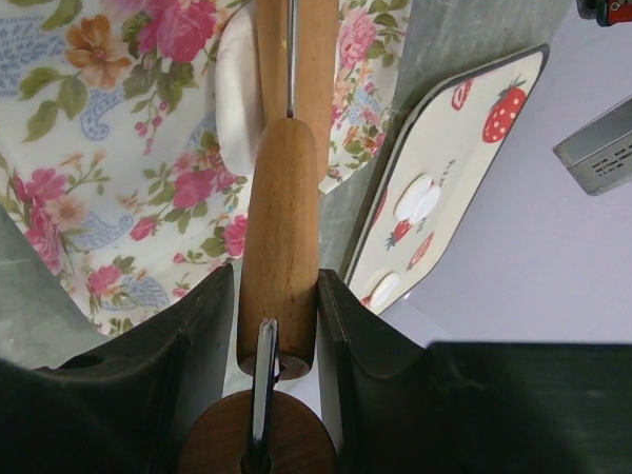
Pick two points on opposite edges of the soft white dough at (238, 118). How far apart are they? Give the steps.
True size ≈ 7.5 cm
Edge pixels: (233, 16), (242, 176)
Apparent size = √((242 − 233)² + (176 − 16)²) = 160 px
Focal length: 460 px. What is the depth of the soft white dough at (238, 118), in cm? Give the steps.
Depth = focal length × true size ÷ apparent size = 460 × 7.5 ÷ 160 = 21.6 cm
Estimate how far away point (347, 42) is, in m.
0.246
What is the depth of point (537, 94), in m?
0.541
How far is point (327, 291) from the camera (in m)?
0.116
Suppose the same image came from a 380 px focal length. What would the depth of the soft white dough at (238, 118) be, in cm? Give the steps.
Depth = focal length × true size ÷ apparent size = 380 × 7.5 ÷ 160 = 17.8 cm
